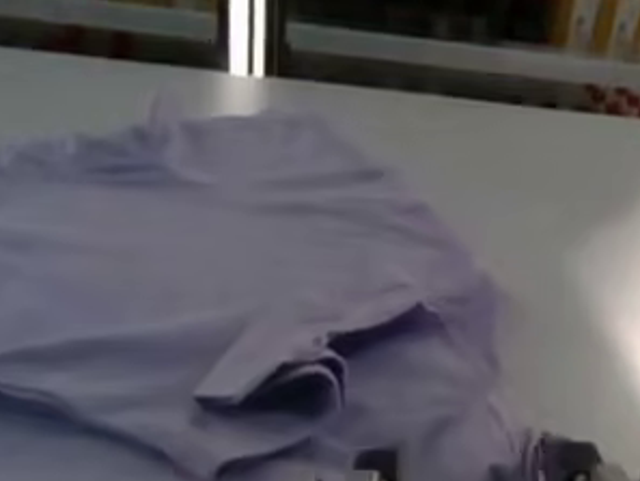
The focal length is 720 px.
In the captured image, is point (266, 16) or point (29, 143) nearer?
point (29, 143)

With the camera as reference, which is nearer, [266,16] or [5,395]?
[5,395]

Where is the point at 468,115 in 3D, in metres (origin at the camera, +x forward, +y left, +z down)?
(0.638, -0.134, -0.112)

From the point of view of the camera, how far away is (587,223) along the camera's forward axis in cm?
47.0

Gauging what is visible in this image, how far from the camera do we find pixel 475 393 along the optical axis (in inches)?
10.98

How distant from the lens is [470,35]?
1.18m

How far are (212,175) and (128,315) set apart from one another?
0.16 m

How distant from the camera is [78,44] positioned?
1.34 metres

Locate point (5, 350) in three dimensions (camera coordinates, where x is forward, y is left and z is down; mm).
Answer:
(292, 115, 42)

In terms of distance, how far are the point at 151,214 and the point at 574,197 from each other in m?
0.29

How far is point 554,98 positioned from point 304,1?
0.57 meters

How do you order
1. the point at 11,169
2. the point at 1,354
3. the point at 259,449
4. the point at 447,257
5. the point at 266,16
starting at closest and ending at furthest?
the point at 259,449 → the point at 1,354 → the point at 447,257 → the point at 11,169 → the point at 266,16

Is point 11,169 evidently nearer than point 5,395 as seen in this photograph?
No

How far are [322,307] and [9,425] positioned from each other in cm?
13.1

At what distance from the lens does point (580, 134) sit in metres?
0.62

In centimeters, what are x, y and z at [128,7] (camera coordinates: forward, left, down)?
(114.0, 26.7, -33.3)

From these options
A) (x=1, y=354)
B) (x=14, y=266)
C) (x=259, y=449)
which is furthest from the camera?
(x=14, y=266)

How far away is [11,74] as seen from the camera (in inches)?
23.88

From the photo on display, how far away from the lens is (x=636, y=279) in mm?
406

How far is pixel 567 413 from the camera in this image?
0.30m

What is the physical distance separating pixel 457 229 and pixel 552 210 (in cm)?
8.6

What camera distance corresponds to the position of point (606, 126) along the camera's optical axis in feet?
2.13

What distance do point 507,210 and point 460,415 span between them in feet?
0.80
